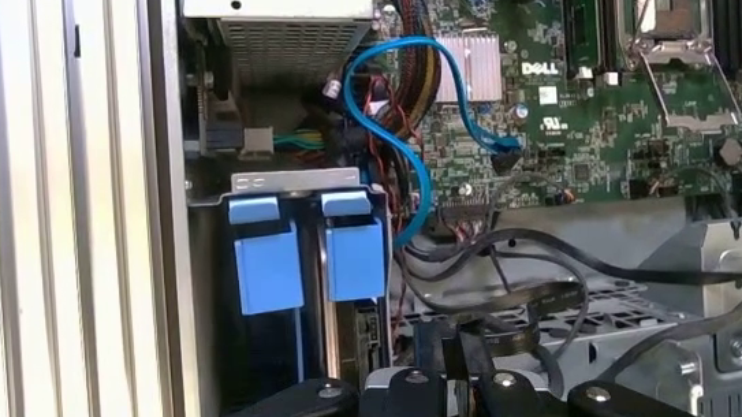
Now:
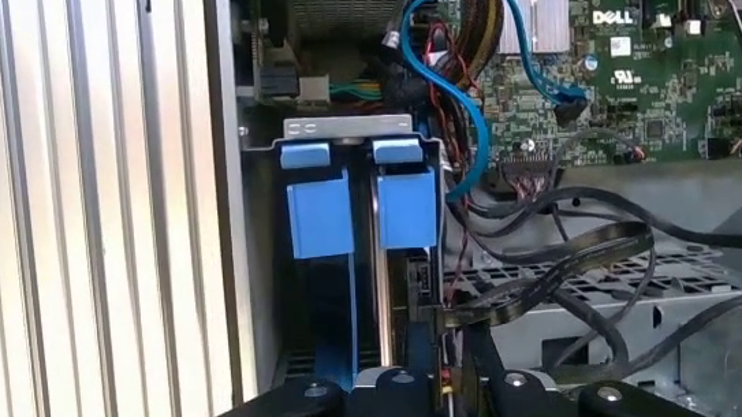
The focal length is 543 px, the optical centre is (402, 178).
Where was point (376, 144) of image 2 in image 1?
[324, 197]
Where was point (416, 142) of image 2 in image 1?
[363, 195]
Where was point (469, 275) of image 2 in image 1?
[411, 319]
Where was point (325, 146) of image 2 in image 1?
[274, 200]
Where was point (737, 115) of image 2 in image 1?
[653, 158]
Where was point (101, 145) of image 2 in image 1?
[23, 196]
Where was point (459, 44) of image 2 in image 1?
[399, 95]
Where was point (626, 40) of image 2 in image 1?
[553, 89]
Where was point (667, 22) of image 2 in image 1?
[589, 74]
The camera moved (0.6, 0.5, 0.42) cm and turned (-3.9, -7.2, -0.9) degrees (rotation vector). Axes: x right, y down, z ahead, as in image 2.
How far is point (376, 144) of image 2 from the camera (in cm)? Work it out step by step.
In image 1: (324, 197)
Lens distortion: small
Without the rotation = (324, 197) rotated by (3.9, 7.2, 0.9) degrees = (393, 159)
Disparity in x = 393 - 376 = 17 px
Pixels from centre = 393 - 402 = -9 px
Depth = (focal length * move right - pixels from centre * move ahead) / disparity = (543 * 0.6 - (-9) * 0.42) / 17 = (325.8 - (-3.78)) / 17 = 329.58 / 17 = 19.4 cm
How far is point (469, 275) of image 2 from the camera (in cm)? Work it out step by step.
In image 1: (411, 319)
Lens distortion: small
Without the rotation = (411, 319) rotated by (3.9, 7.2, 0.9) degrees = (477, 282)
Disparity in x = 477 - 469 = 8 px, too small to triangulate
Estimated depth ≈ 32.2 cm
